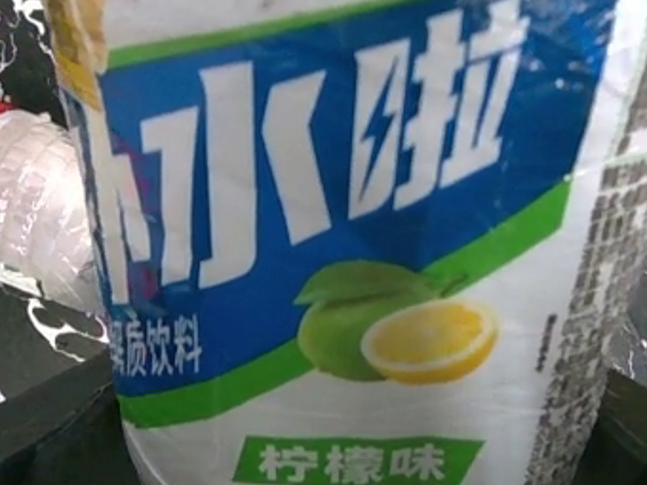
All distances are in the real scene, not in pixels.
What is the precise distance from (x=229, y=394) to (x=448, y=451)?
0.024 metres

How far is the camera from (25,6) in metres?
0.323

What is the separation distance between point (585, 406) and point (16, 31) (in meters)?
0.311

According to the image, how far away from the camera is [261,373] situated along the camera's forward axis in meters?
0.075

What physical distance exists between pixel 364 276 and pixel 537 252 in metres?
0.016

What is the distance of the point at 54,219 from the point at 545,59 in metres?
0.247

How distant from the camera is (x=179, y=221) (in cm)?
6.8

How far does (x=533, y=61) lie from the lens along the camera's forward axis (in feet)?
0.187

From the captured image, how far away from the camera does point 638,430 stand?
8.3 cm

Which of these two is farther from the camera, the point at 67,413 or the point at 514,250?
the point at 67,413

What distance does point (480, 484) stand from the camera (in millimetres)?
83

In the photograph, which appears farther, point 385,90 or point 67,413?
point 67,413

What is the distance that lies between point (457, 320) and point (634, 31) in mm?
30

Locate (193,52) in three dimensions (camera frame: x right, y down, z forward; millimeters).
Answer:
(-10, -15, 60)

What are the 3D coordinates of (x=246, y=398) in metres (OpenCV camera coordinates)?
(-0.008, 0.016, 0.077)

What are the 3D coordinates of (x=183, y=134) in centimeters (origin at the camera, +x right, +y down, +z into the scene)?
(-1.2, -0.9, 6.4)

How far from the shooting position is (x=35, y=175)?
275 millimetres

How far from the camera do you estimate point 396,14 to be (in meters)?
0.055

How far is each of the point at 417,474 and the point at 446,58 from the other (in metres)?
0.047

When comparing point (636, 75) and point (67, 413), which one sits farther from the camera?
point (67, 413)

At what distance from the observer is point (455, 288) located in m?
0.068
